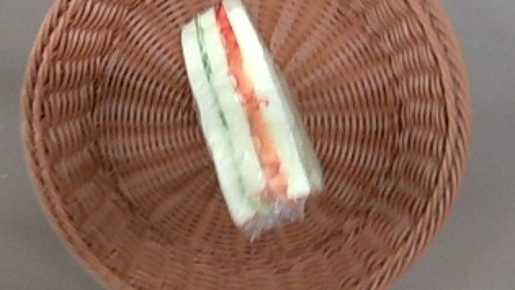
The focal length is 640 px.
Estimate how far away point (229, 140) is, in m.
0.362
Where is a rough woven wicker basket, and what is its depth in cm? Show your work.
Location: (355, 27)
Edges: (25, 116), (468, 116)
Apparent span = 468 - 25 = 443 px
True span ≈ 28.7 cm
Distance from the camera = focal length × true span / apparent span = 640 × 28.7 / 443 = 41.5 cm
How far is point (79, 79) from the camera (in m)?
0.437
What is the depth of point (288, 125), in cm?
36.1
